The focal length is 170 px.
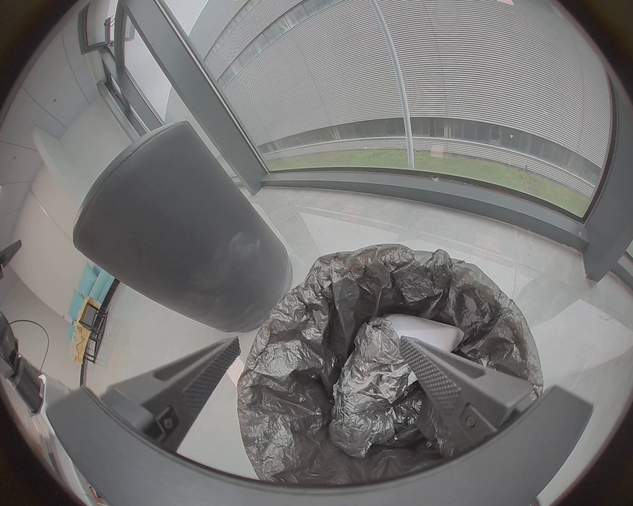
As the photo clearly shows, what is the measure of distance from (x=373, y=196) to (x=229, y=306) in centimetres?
51.3

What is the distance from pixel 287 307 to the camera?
144mm

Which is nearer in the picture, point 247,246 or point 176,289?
point 176,289

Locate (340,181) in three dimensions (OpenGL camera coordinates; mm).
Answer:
(89, 262, -590)

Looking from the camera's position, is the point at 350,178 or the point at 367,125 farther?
the point at 350,178

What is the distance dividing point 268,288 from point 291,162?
65.6 centimetres

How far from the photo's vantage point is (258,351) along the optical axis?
135 mm

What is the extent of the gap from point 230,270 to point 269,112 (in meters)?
0.687

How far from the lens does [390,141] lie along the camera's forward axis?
429mm

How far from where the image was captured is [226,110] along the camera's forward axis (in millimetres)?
645

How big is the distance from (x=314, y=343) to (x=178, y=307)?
28.3cm

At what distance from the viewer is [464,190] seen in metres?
0.348

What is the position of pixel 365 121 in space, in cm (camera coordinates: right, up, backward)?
(15.1, 39.8, -42.2)

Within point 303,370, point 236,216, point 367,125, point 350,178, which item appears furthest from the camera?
point 350,178

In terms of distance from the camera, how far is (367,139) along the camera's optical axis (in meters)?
0.471

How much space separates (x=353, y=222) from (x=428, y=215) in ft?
0.705

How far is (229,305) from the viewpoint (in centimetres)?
31.5

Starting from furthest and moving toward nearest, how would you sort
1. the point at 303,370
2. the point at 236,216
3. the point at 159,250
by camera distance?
the point at 236,216 > the point at 159,250 > the point at 303,370

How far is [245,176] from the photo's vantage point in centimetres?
87.4

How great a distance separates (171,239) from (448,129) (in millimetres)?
620

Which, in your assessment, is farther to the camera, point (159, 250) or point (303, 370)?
point (159, 250)

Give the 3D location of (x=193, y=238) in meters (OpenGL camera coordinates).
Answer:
(-0.187, 0.025, -0.230)

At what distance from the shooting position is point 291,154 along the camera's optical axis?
0.728 metres
